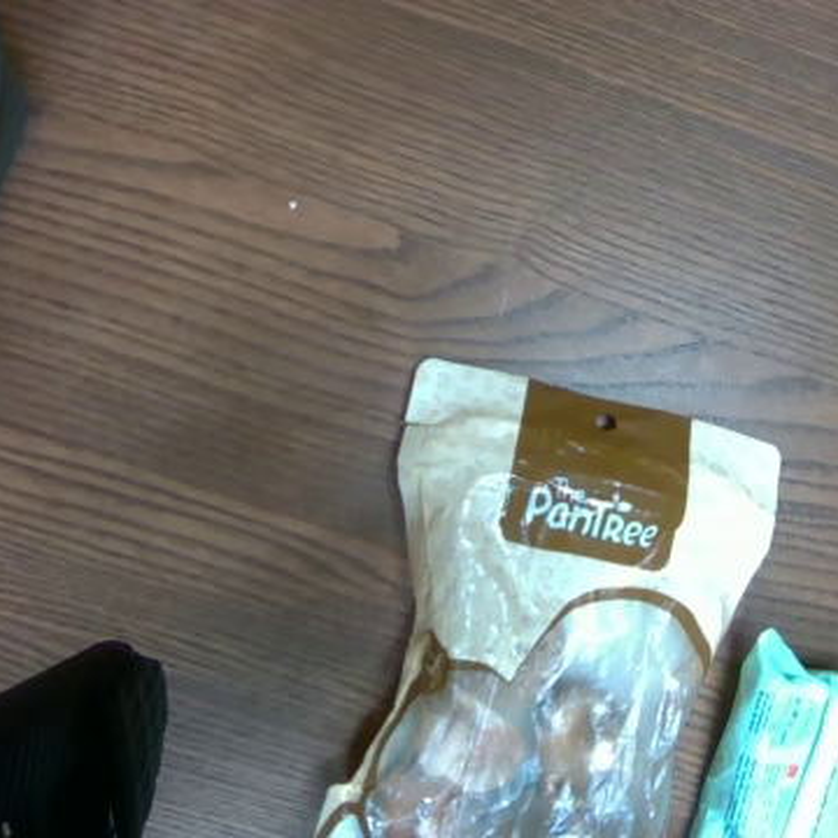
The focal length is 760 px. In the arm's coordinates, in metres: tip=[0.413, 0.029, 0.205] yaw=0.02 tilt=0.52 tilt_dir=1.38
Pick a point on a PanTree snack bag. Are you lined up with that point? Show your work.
PanTree snack bag: at (592, 501)
Going straight down, the gripper lands at: (451, 537)
Offset right in the picture: about 0.052 m
Offset up in the picture: about 0.014 m
Picture right, in the arm's axes = (cos(yaw), sin(yaw)) = (cos(0.02), sin(0.02)) = (1.000, 0.020)
Picture up, in the arm's axes = (-sin(yaw), cos(yaw)) = (-0.020, 1.000)
Move = offset right * picture right + offset up * picture up = 0.052 * (1.000, 0.020) + 0.014 * (-0.020, 1.000) = (0.052, 0.015) m
Target = tip + move = (0.413, 0.029) + (0.052, 0.015) = (0.465, 0.044) m
Length of the move = sqrt(0.052^2 + 0.015^2) = 0.054 m
Lined up (within 0.02 m)? 0.054 >= 0.02, so no
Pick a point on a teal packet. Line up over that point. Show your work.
Teal packet: at (799, 787)
Going straight down, the gripper lands at: (451, 537)
Offset right in the picture: about 0.135 m
Offset up in the picture: about -0.096 m
Picture right, in the arm's axes = (cos(yaw), sin(yaw)) = (cos(0.02), sin(0.02)) = (1.000, 0.020)
Picture up, in the arm's axes = (-sin(yaw), cos(yaw)) = (-0.020, 1.000)
Move = offset right * picture right + offset up * picture up = 0.135 * (1.000, 0.020) + (-0.096) * (-0.020, 1.000) = (0.137, -0.093) m
Target = tip + move = (0.413, 0.029) + (0.137, -0.093) = (0.550, -0.064) m
Length of the move = sqrt(0.137^2 + (-0.093)^2) = 0.166 m
Already lined up (within 0.02 m)? 0.166 >= 0.02, so no
